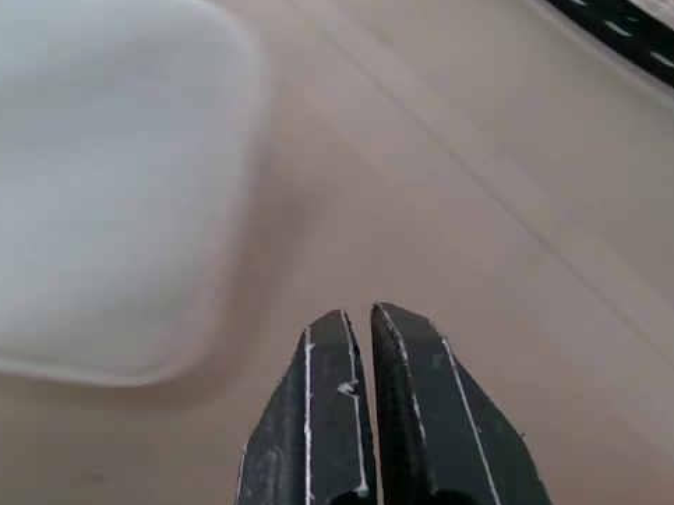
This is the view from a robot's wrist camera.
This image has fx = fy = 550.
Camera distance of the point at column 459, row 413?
The point at column 459, row 413 sits about 7 centimeters away.

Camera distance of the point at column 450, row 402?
The point at column 450, row 402 sits about 7 centimeters away.

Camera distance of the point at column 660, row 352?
The point at column 660, row 352 sits about 18 centimeters away.

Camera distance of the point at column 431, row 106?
The point at column 431, row 106 sits about 21 centimeters away.

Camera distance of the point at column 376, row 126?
The point at column 376, row 126 sits about 19 centimeters away.

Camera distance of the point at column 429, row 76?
The point at column 429, row 76 sits about 22 centimeters away.

